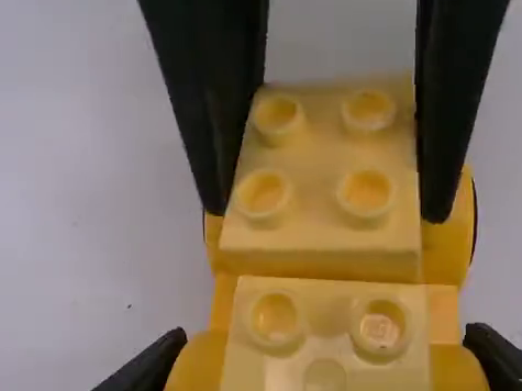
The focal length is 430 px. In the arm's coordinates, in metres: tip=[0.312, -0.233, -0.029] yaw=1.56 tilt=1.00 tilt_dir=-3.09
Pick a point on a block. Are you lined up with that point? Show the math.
Block: at (328, 373)
Where the gripper would land if it went straight down: (328, 349)
Gap right in the image ≈ 0.003 m
Gap up in the image ≈ -0.009 m
Image right, in the arm's axes = (cos(yaw), sin(yaw)) = (cos(1.56), sin(1.56)) = (0.011, 1.000)
Image up, in the arm's axes = (-sin(yaw), cos(yaw)) = (-1.000, 0.011)
Move = gap right × image right + gap up × image up = 0.003 × (0.011, 1.000) + (-0.009) × (-1.000, 0.011) = (0.009, 0.003) m
Goal = tip + move = (0.312, -0.233) + (0.009, 0.003) = (0.321, -0.230) m
Length of the move = √(0.009² + 0.003²) = 0.009 m
Lined up (within 0.02 m)? 0.009 < 0.02, so yes
